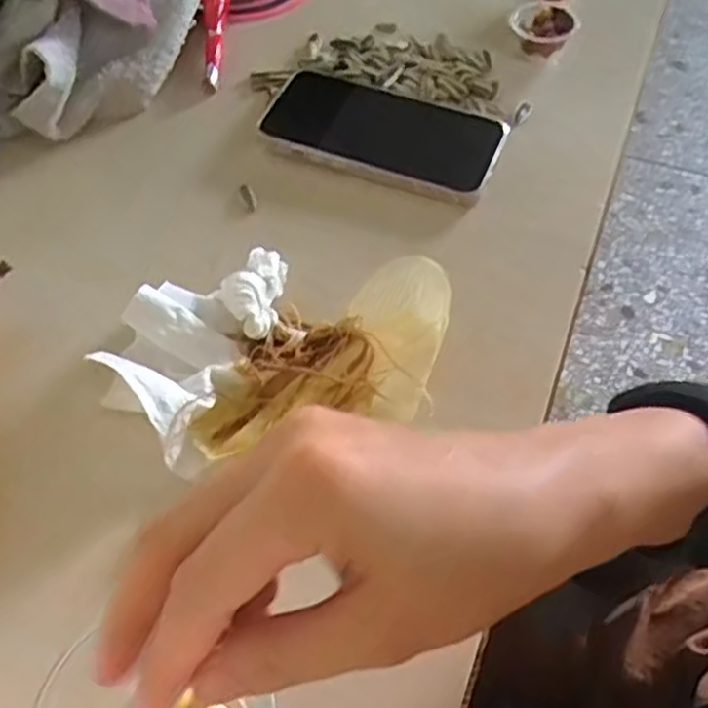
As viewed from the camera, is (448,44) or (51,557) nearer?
(51,557)

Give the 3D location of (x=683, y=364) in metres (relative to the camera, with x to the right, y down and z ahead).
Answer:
(0.528, 0.016, 1.187)

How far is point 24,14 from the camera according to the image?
0.43 m

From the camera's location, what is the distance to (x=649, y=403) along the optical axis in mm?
257

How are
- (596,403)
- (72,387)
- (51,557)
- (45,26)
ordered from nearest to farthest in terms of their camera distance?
(51,557), (72,387), (45,26), (596,403)

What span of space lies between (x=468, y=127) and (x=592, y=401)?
29.78 inches

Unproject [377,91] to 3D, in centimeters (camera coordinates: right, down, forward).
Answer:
(1.5, -16.8, 47.2)

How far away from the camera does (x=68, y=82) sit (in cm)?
43.3

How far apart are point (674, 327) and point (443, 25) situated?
86.0 centimetres

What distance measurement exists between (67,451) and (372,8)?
371 mm

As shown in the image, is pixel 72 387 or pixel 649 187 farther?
pixel 649 187

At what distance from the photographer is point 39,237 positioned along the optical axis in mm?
420

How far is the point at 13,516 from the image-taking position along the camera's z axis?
0.34 m

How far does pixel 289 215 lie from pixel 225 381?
0.12 meters

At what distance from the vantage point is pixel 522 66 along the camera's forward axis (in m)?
0.50

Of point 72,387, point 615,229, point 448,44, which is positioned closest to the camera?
point 72,387

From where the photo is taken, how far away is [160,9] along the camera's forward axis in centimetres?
46.1

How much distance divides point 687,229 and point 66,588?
4.202ft

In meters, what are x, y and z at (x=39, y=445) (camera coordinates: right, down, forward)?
(-0.151, 0.044, 0.354)

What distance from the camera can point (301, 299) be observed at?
0.40 meters

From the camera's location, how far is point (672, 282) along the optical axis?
1252mm

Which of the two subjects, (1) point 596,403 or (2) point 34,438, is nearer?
(2) point 34,438

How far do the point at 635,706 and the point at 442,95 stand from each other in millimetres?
390
